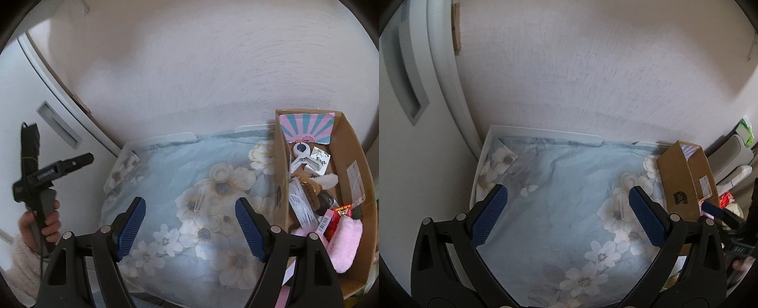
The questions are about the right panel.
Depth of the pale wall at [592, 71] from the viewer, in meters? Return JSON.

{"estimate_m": 0.230}

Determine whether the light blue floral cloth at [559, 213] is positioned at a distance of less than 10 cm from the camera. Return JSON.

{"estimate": false}

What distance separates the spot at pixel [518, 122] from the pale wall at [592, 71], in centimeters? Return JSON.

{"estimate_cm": 19.9}

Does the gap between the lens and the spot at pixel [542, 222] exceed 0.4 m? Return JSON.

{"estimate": false}

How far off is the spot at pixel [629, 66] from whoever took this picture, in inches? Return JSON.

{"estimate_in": 8.6}

